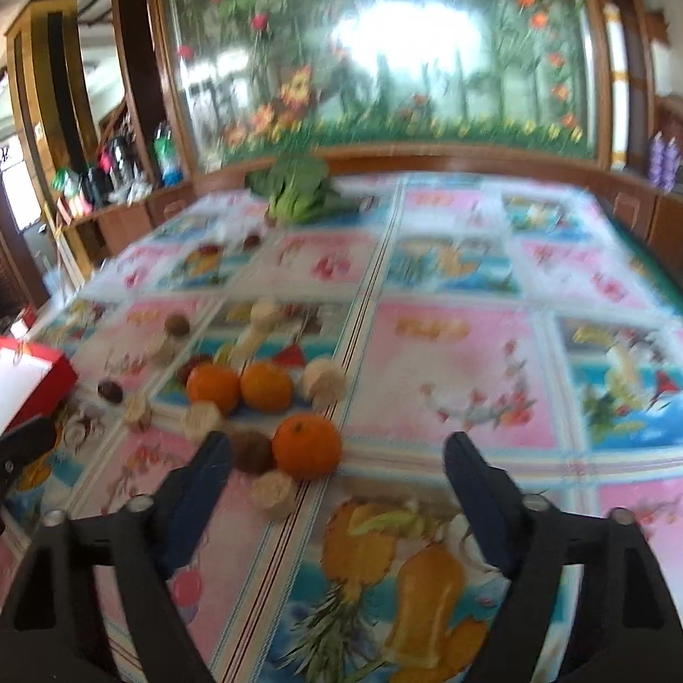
**Distance of the orange at <307, 442> from the lens? (in cm) A rough figure will do.**
14

**How wide is the orange at <307, 442>, for grasping purposes? (in cm) A rough figure will do.**
3

